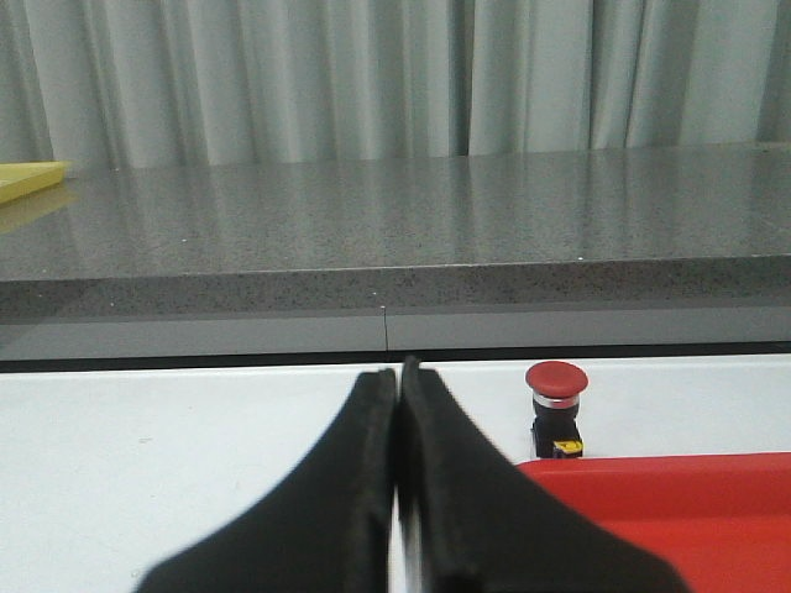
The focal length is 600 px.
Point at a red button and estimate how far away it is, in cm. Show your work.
Location: (559, 379)
Edges: (525, 379), (587, 379)
Size in pixels = 587 − 525 = 62 px
Actual size ≈ 3.8 cm
Depth = focal length × actual size ÷ size in pixels = 600 × 3.8 ÷ 62 = 36.8 cm
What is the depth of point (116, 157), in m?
1.093
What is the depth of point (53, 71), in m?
1.008
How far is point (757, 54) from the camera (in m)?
0.933
